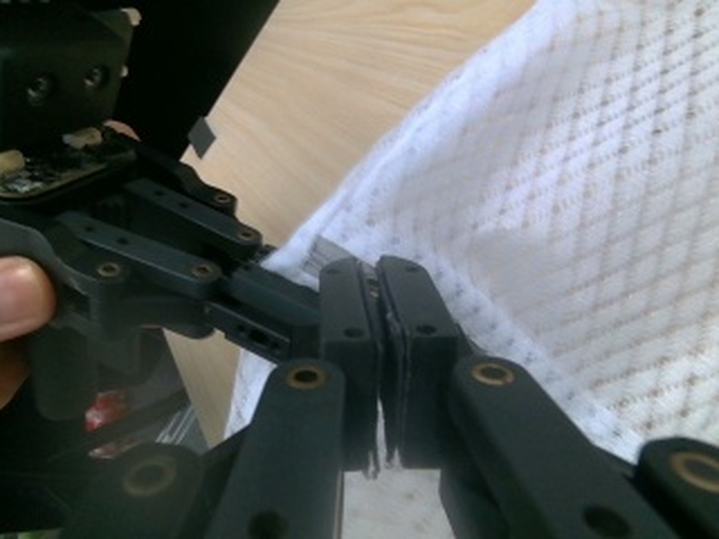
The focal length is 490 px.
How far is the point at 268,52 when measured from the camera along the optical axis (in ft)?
1.168

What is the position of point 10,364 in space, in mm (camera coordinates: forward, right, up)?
(143, -108, -30)

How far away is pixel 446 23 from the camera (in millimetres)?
236

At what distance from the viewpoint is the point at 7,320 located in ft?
0.287

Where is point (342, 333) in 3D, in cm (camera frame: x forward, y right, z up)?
(7.6, -0.3, -1.0)

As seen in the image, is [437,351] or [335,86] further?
[335,86]

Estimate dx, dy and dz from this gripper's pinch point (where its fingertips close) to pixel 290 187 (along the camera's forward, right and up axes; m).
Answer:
(0.163, -0.040, 0.053)

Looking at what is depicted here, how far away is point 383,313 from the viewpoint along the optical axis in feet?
0.287

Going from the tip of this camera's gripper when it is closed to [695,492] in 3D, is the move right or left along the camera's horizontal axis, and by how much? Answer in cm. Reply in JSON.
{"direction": "right", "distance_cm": 3.3}

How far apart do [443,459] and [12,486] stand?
1492mm

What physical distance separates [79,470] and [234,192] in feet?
4.410

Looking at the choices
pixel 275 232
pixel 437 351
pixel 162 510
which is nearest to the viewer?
pixel 162 510

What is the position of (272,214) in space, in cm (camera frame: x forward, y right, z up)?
(27.9, -5.0, 3.2)

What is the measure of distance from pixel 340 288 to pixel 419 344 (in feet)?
0.075

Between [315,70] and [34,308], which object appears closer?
[34,308]

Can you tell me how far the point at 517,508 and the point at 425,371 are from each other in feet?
0.086

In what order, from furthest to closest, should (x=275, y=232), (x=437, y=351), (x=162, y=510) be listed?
(x=275, y=232) > (x=437, y=351) > (x=162, y=510)

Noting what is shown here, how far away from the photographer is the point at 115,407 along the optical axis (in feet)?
4.854

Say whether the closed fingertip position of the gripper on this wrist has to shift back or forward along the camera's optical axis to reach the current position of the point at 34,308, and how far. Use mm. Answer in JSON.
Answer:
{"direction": "back", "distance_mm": 25}

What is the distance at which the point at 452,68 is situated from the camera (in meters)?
0.224

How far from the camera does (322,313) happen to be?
0.081m

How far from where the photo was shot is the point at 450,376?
7.1 centimetres

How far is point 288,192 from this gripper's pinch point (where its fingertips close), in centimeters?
17.6

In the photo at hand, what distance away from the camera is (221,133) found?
362 millimetres

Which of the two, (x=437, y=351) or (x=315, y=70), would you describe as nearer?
(x=437, y=351)
